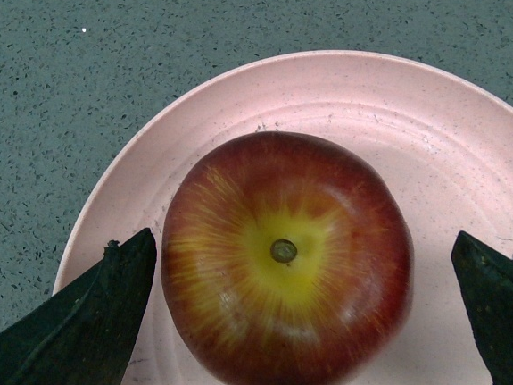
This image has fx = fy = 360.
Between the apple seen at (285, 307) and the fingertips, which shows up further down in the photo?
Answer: the apple seen at (285, 307)
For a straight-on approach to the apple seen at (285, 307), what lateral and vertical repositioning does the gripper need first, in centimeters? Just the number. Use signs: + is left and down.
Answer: [0.6, 0.4]
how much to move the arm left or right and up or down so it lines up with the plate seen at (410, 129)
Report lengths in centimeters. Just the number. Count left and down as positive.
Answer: [-5.8, -0.2]
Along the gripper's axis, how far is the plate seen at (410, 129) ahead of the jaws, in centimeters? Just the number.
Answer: 7.9
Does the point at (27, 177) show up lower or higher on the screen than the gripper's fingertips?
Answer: higher
